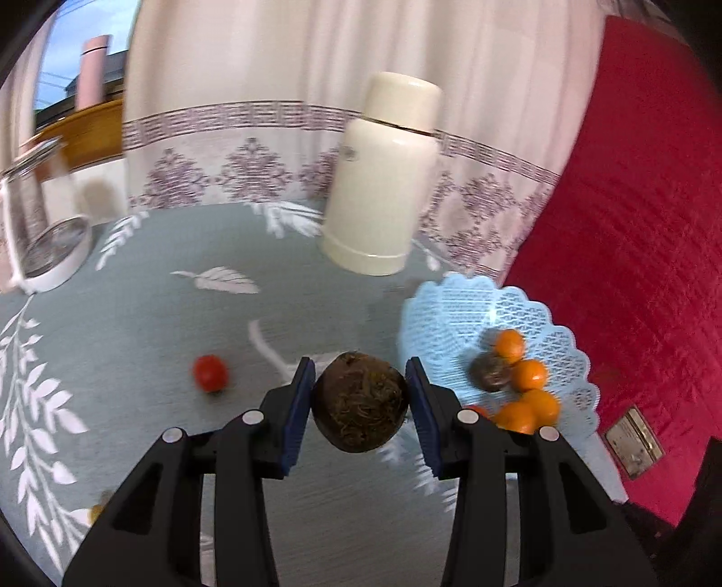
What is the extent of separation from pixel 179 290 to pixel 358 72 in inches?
18.63

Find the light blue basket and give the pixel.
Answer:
(456, 307)

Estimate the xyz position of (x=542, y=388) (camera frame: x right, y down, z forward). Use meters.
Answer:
(0.182, 0.091, 0.219)

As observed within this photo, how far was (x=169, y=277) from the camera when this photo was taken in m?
0.26

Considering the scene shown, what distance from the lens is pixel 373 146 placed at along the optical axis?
261 mm

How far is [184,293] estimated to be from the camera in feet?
0.83

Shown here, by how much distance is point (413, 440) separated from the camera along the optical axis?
190 millimetres

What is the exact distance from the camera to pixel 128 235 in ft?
0.99

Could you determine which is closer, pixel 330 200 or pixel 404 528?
pixel 404 528

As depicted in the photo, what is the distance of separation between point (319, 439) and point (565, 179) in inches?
45.35

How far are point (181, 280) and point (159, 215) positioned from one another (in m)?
0.19

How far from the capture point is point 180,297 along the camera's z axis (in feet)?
0.81

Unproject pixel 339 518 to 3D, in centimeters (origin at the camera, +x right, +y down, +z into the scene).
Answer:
(-1.2, 14.3, 13.6)

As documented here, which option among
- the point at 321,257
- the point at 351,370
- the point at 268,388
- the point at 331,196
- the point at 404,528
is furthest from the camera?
the point at 321,257

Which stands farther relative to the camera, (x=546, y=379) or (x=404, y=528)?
(x=546, y=379)

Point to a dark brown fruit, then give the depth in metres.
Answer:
(361,402), 0.095 metres

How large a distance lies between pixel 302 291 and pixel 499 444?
0.847 feet

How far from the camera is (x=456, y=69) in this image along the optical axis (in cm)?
38.4

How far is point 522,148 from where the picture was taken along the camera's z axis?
623 millimetres

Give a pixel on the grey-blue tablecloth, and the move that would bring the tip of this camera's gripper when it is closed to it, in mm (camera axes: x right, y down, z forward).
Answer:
[149, 325], offset (-202, -6, 81)
